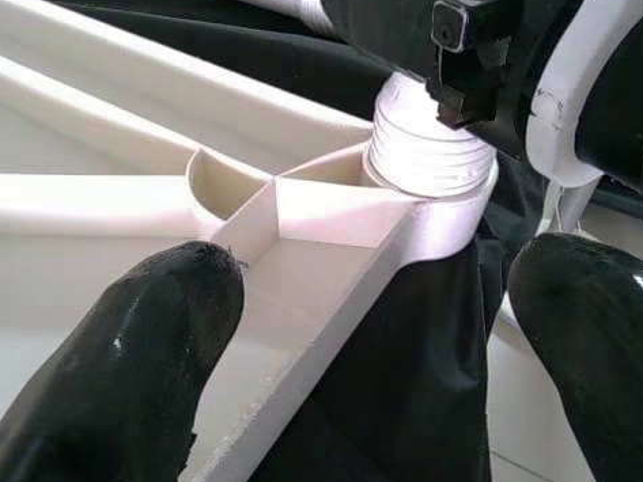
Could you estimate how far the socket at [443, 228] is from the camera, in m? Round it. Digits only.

0.23

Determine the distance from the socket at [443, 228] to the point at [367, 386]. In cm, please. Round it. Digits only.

7

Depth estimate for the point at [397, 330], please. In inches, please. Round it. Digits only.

9

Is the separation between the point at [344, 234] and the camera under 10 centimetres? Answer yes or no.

No.

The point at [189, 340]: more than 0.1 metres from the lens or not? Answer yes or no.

No.

